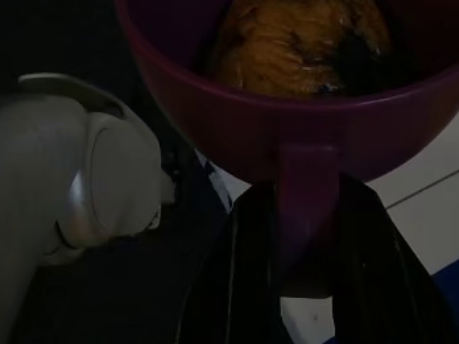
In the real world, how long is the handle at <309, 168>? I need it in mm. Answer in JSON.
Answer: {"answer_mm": 26}
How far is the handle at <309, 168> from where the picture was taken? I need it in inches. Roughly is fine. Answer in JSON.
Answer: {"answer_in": 4}
